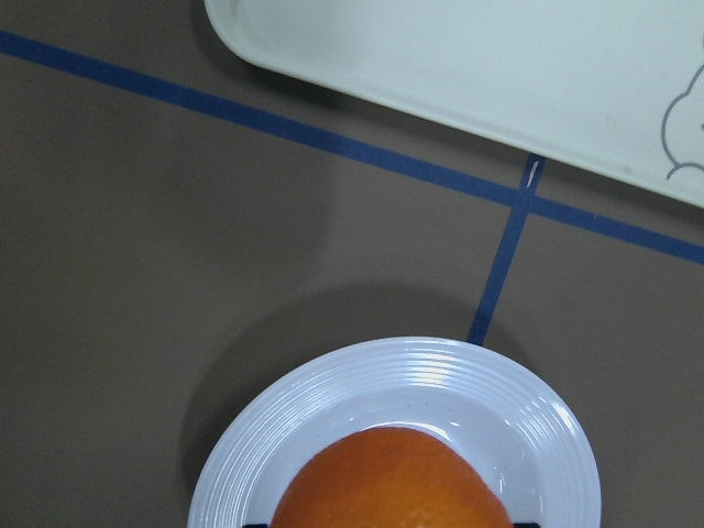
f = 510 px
How far is the point at column 587, row 336 beyond the point at column 283, row 97 as seen from the camera, in cm?
Answer: 4.3 centimetres
Please report the distance between the lens and the point at column 30, row 21. Measure in cm.
Answer: 24.0 centimetres
Check whether the distance from the camera to the point at column 193, row 370 exceeds 10 centimetres.
Answer: yep
